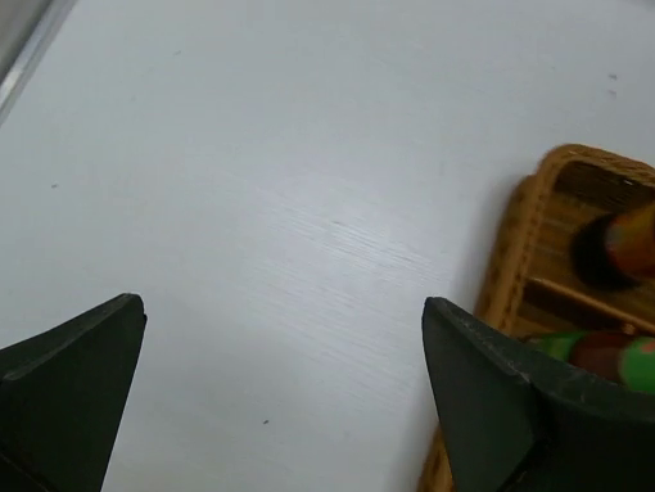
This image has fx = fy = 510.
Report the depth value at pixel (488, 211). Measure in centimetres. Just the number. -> 47
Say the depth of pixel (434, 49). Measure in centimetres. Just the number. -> 49
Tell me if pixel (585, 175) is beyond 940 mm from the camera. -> No.
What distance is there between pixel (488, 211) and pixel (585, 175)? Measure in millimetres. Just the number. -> 83
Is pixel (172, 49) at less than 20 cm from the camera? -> No.
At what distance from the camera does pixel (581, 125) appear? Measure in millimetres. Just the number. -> 497
